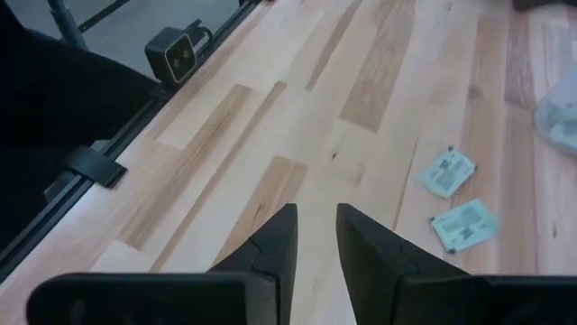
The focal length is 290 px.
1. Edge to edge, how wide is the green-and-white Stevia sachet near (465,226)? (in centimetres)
3.5 cm.
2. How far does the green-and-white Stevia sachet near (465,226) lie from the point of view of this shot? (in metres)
0.269 m.
